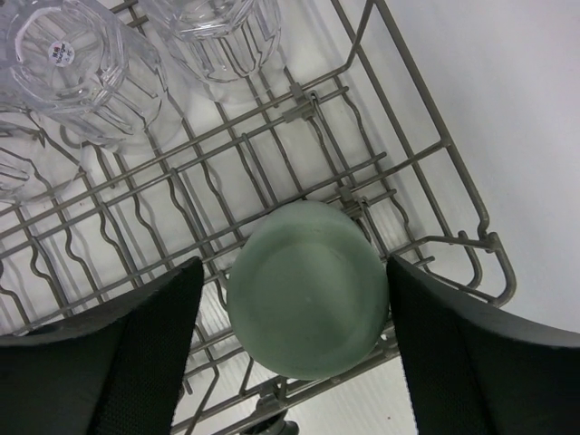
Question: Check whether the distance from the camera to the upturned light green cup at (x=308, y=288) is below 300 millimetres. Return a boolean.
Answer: true

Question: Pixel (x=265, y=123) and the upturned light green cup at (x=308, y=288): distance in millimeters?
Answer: 173 millimetres

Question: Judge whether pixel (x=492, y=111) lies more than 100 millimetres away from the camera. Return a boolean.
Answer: true

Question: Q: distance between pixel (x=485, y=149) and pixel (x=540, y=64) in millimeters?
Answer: 77 millimetres

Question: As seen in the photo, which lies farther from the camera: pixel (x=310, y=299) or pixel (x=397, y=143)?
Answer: pixel (x=397, y=143)

